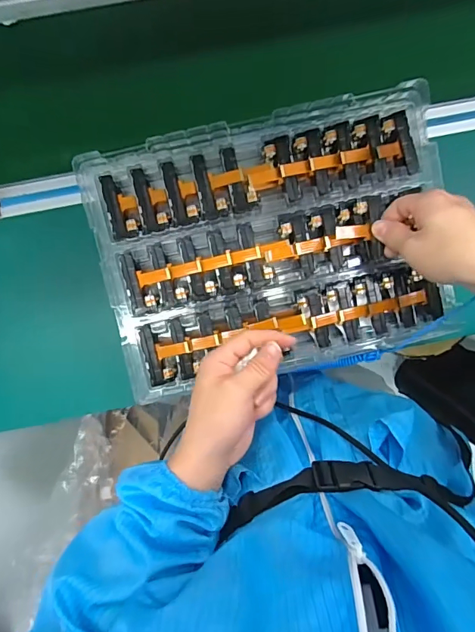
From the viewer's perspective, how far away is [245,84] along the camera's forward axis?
0.826 meters

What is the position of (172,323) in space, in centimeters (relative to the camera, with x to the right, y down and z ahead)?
(-7.3, 0.9, 49.1)

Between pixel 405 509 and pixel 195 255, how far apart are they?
31.5cm

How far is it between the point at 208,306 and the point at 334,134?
229 millimetres

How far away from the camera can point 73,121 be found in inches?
30.10

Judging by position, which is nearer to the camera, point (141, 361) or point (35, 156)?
point (141, 361)

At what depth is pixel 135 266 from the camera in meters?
0.481

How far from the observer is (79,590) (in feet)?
1.201

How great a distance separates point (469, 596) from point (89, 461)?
998 millimetres

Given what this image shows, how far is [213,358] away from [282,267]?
13.8cm

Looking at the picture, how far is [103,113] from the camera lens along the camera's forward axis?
783 mm

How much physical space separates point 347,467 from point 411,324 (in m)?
0.196

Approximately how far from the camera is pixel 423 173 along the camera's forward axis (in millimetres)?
500

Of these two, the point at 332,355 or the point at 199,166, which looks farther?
the point at 332,355

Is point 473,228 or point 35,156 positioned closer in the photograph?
point 473,228

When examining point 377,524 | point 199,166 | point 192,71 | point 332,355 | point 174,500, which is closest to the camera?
point 377,524

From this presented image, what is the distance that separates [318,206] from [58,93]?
50.9 centimetres

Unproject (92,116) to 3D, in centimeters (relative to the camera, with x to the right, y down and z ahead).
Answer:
(-25.4, -35.0, 77.7)

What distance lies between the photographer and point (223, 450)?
15.35 inches

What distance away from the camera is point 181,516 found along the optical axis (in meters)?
0.364

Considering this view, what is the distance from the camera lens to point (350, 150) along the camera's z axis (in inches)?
18.41

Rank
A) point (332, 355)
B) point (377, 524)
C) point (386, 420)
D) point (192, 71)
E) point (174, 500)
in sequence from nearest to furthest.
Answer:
point (377, 524)
point (174, 500)
point (386, 420)
point (332, 355)
point (192, 71)

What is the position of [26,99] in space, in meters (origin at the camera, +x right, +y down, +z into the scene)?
(-0.325, -0.334, 0.684)
